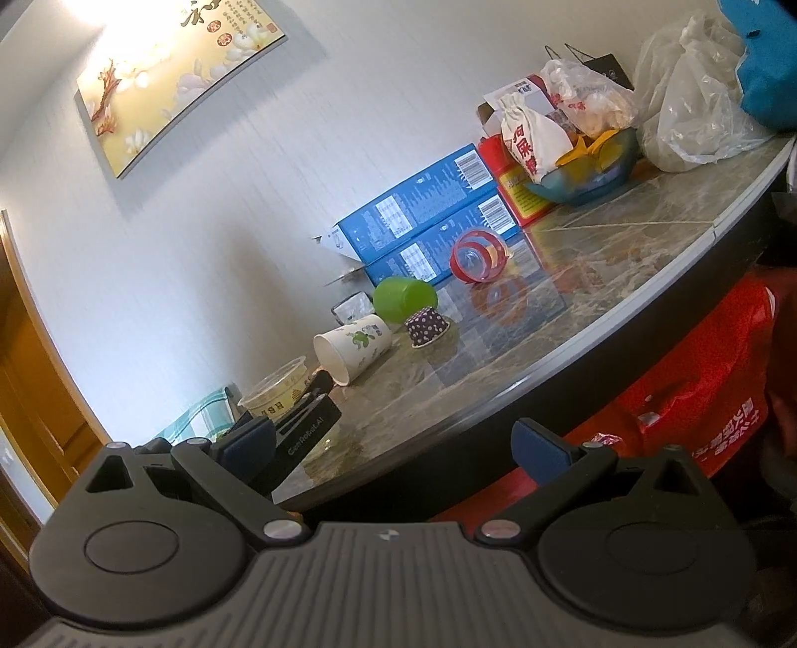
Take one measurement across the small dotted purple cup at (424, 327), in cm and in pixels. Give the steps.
True size ≈ 4.4 cm
Opposite edges: (409, 337), (441, 316)
Apparent size = √((441 − 409)² + (337 − 316)²) = 38 px
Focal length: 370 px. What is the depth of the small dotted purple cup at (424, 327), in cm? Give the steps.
Distance from the camera = focal length × true size ÷ apparent size = 370 × 4.4 ÷ 38 = 42.8 cm
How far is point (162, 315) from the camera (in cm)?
100.8
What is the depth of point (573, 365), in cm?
22.0
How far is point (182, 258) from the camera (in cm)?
97.3
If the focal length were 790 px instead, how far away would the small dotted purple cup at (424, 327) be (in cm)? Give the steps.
Distance from the camera = focal length × true size ÷ apparent size = 790 × 4.4 ÷ 38 = 91.5 cm
